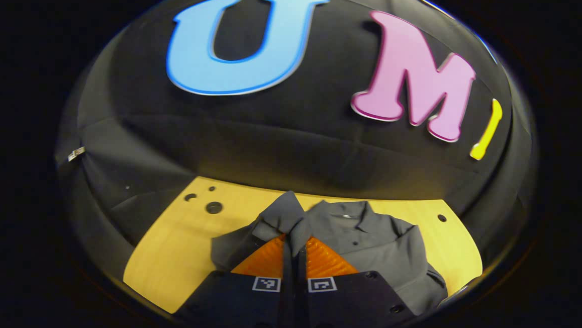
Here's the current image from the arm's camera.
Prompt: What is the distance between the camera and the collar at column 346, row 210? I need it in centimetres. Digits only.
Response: 46.9

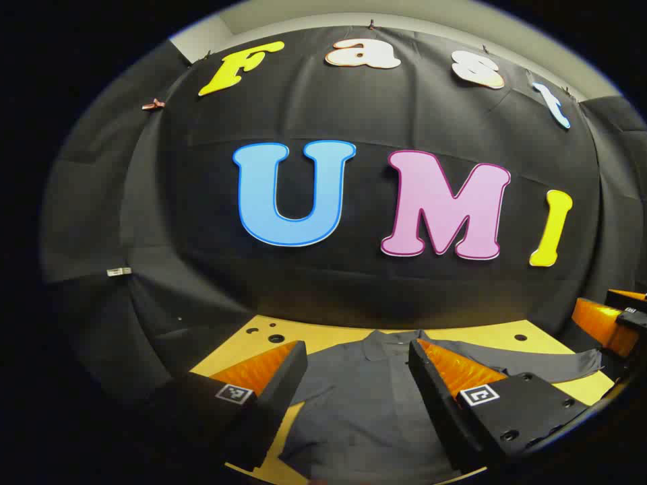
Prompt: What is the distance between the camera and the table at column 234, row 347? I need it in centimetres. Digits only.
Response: 56.2

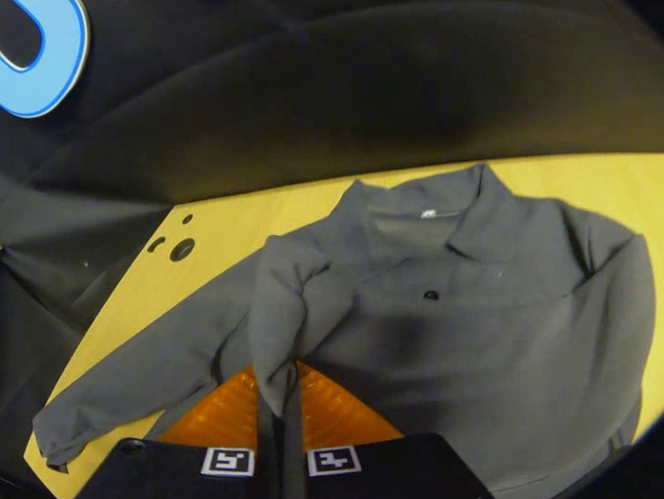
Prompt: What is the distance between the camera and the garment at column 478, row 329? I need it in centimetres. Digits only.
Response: 23.4

